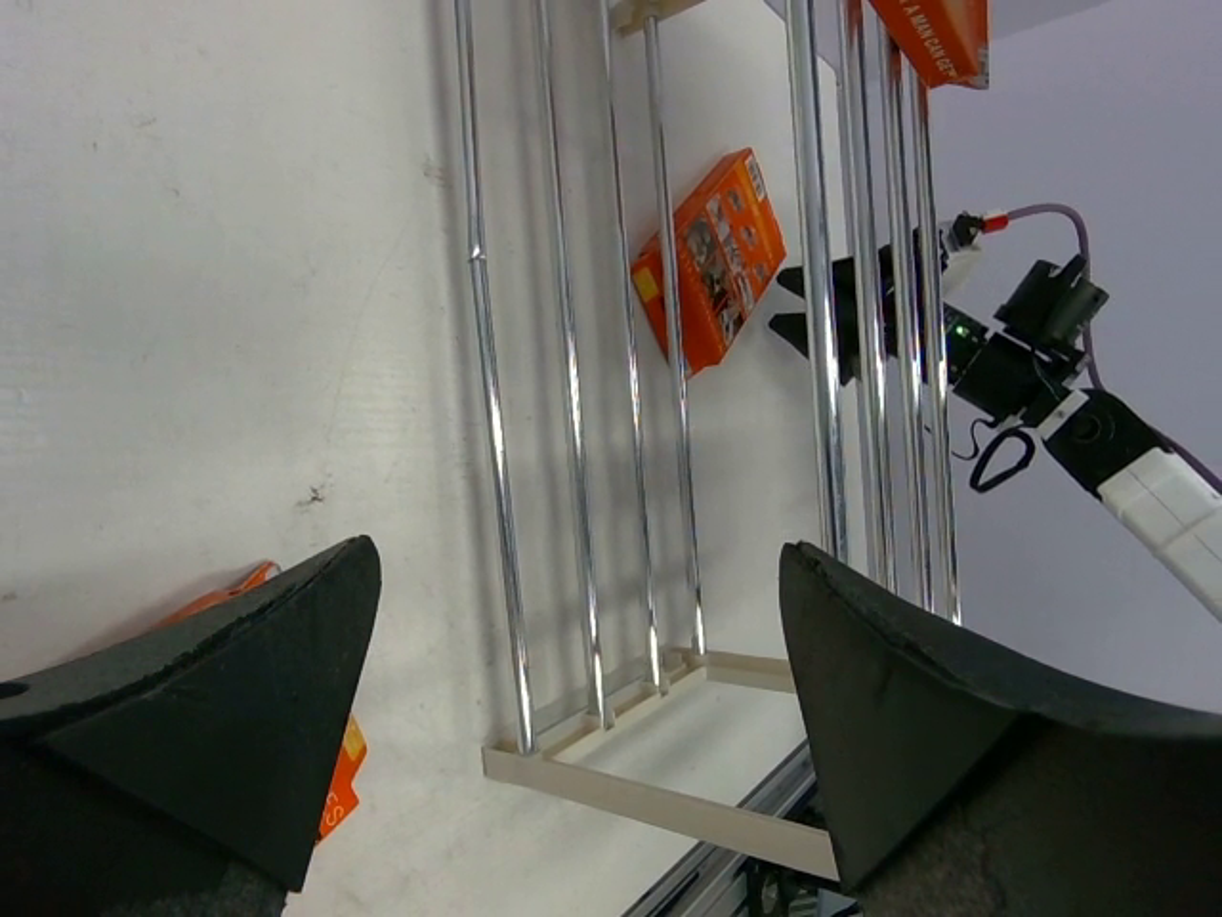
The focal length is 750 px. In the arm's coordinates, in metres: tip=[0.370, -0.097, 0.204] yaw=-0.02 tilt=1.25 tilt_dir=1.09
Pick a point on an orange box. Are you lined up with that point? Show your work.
Orange box: at (940, 37)
Spot straight below the gripper: (164, 553)
Offset right in the image ≈ 0.212 m
Offset up in the image ≈ 0.233 m
Image right, in the arm's axes = (cos(yaw), sin(yaw)) = (cos(-0.02), sin(-0.02)) = (1.000, -0.020)
Image up, in the arm's axes = (-sin(yaw), cos(yaw)) = (0.020, 1.000)
Move = offset right * image right + offset up * image up = 0.212 * (1.000, -0.020) + 0.233 * (0.020, 1.000) = (0.217, 0.229) m
Goal = tip + move = (0.370, -0.097) + (0.217, 0.229) = (0.587, 0.132) m
Length of the move = sqrt(0.217^2 + 0.229^2) = 0.315 m
Lined up (within 0.02 m)? 0.315 >= 0.02, so no
